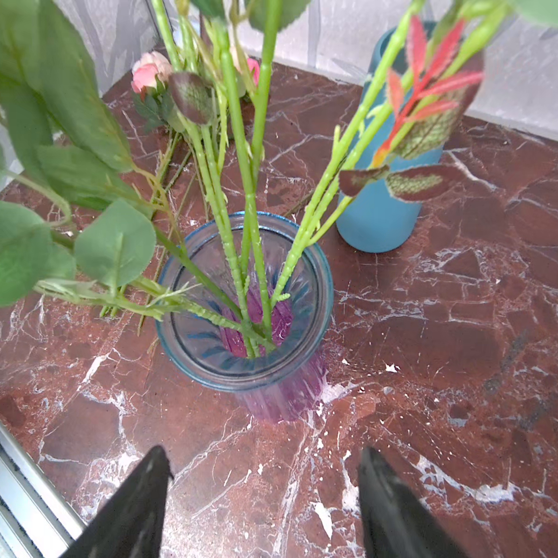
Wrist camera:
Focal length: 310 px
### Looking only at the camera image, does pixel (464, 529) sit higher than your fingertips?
No.

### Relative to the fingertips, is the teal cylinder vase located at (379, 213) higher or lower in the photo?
Higher.

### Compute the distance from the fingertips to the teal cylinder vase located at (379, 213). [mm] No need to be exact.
310 mm.

